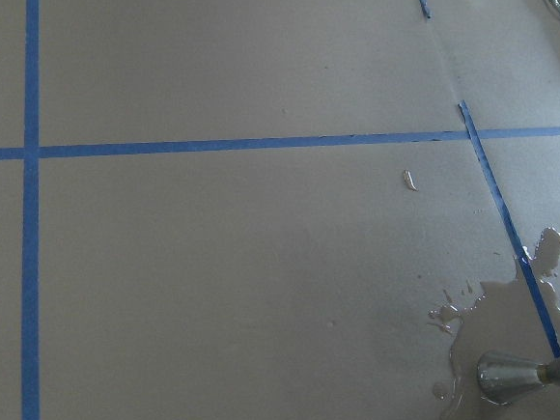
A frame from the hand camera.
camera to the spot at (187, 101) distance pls 38.6 cm
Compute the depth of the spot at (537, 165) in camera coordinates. 46.0 cm
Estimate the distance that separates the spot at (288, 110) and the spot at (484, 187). 20.2 cm
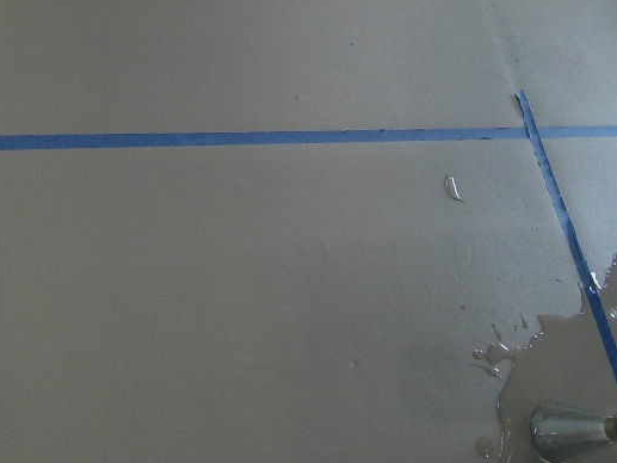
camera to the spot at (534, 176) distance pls 43.7 cm
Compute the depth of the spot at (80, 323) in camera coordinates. 30.5 cm
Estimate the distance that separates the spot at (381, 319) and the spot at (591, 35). 36.3 cm
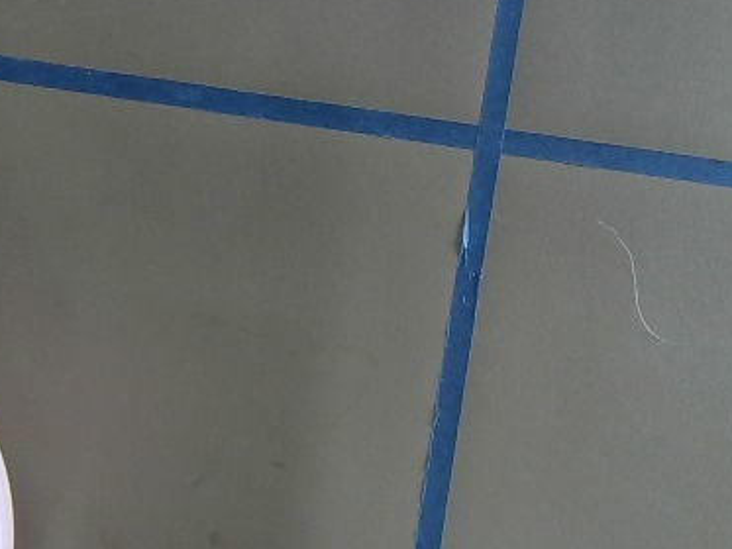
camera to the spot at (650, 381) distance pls 35.7 cm
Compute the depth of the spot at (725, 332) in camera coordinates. 35.6 cm
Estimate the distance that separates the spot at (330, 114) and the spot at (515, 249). 9.1 cm
